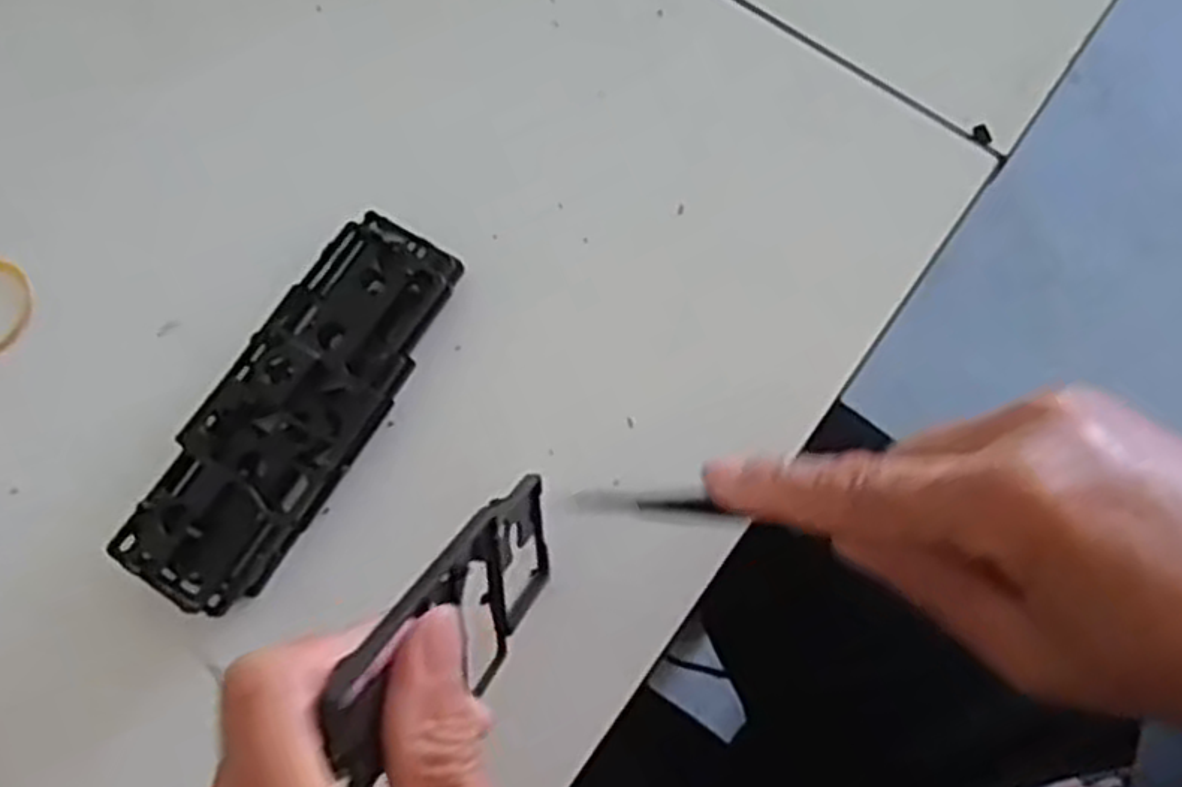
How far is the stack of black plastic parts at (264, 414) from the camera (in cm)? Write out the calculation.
Edge pixels: (421, 237), (163, 597)
Physical span ≈ 13.7 cm
Apparent span = √((421 - 163)² + (597 - 237)²) = 443 px
Focal length ≈ 1040 px
Depth = focal length × physical span / apparent span = 1040 × 13.7 / 443 = 32.2 cm
